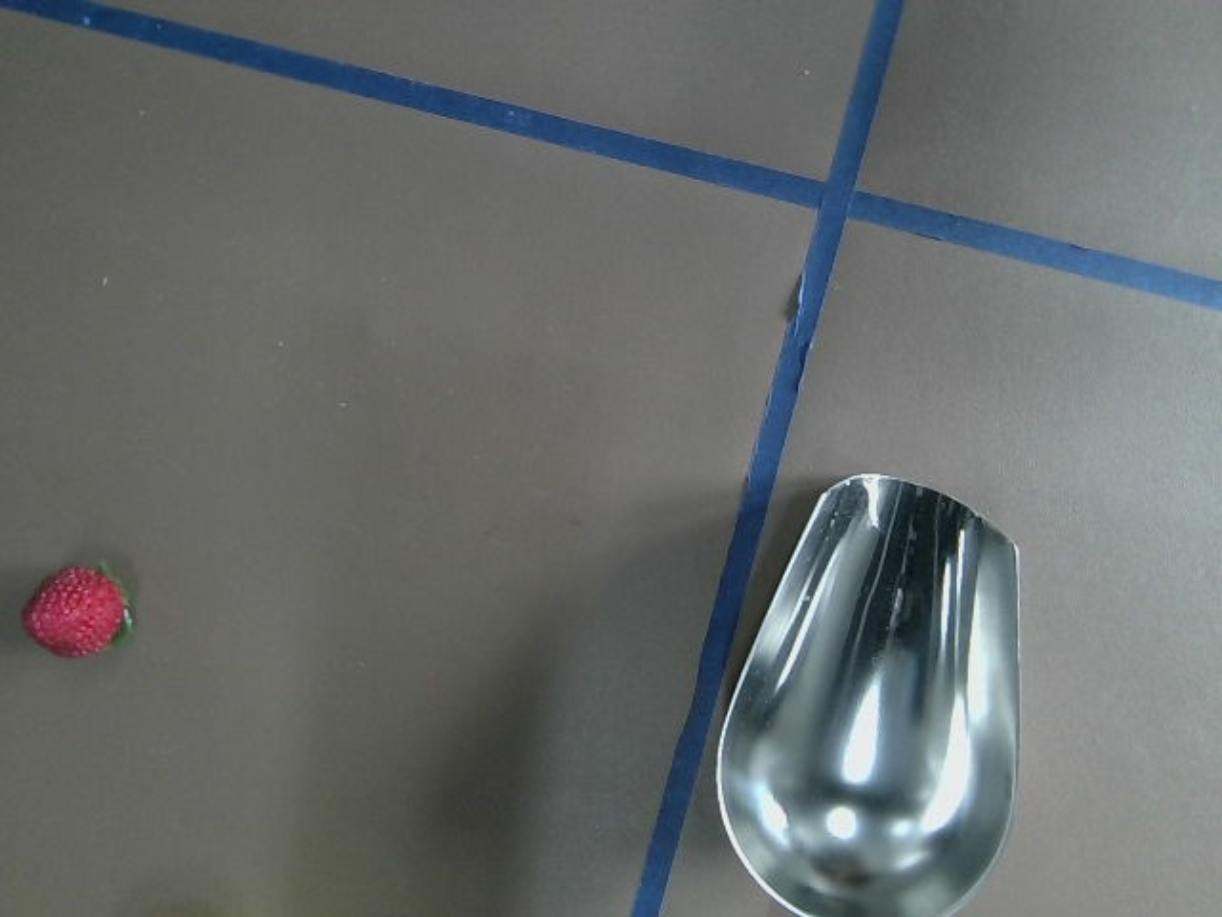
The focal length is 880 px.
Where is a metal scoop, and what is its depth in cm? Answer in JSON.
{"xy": [869, 709], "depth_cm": 30.4}
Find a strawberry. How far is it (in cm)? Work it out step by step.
Location: (77, 612)
Opposite edges: (49, 578), (107, 648)
Size in pixels = √((107 − 49)² + (648 − 578)²) = 91 px
Physical size ≈ 3.2 cm
Depth = focal length × physical size / size in pixels = 880 × 3.2 / 91 = 30.9 cm
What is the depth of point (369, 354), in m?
0.328
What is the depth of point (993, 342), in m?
0.318
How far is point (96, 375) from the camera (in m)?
0.333
